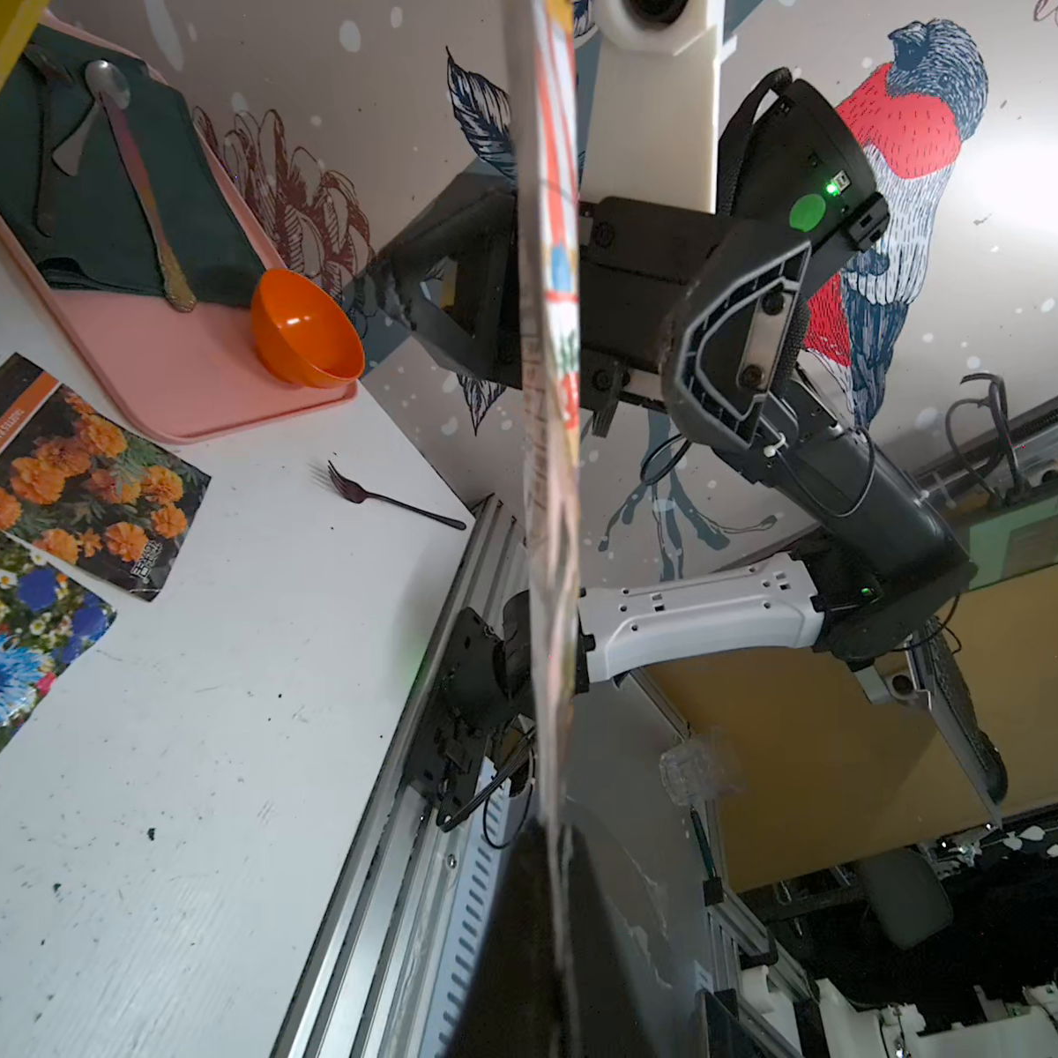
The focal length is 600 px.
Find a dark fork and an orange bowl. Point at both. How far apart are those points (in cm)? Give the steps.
Dark fork: pixel (345, 487), depth ≈ 57.2 cm
Orange bowl: pixel (316, 324), depth ≈ 57.9 cm
Gap in the image plane ≈ 15.1 cm
Depth gap = 57.9 − 57.2 = 0.7 cm
Distance = √(gap in the image plane² + depth gap²) = √(15.1² + 0.7²) = 15.1 cm
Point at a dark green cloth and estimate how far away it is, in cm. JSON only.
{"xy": [98, 255], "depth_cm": 45.3}
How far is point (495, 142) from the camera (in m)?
0.621
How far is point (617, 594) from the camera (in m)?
0.510
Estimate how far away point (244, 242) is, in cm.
60.5
